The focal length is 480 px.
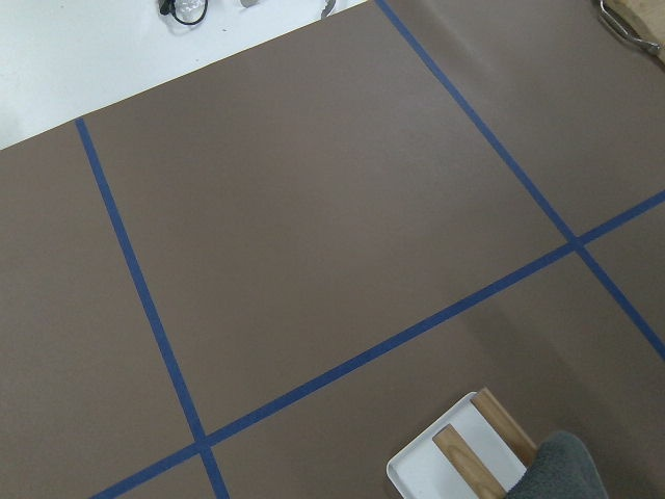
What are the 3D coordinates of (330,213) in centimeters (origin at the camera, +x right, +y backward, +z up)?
(-0.2, -50.1, 4.0)

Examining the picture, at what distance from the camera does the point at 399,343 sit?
445 mm

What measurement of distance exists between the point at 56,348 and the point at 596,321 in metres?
0.50

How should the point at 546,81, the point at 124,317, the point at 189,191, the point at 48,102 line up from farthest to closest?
1. the point at 48,102
2. the point at 546,81
3. the point at 189,191
4. the point at 124,317

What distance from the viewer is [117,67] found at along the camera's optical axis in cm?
70.3

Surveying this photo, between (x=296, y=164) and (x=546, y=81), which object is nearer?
(x=296, y=164)

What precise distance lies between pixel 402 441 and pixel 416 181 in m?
0.26

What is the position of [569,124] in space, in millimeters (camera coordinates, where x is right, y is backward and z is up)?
(263, -536, 142)

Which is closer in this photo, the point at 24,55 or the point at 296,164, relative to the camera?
the point at 296,164

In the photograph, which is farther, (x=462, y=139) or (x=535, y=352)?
(x=462, y=139)

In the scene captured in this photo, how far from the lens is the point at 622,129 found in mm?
532

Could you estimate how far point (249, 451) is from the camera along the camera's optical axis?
16.22 inches

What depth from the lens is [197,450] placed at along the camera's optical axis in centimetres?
41.4

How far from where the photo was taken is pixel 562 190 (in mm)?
503

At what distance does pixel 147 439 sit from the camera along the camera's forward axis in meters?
0.42

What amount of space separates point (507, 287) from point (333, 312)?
16.9cm

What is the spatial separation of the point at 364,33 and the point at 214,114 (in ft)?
0.70

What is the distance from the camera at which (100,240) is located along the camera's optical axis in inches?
19.53

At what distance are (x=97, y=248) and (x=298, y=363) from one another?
0.24 meters

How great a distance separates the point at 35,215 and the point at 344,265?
331 millimetres

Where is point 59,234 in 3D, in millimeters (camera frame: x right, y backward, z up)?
(-283, -501, 19)

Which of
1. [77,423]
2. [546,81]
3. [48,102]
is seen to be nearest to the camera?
[77,423]

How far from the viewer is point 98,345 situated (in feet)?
1.48
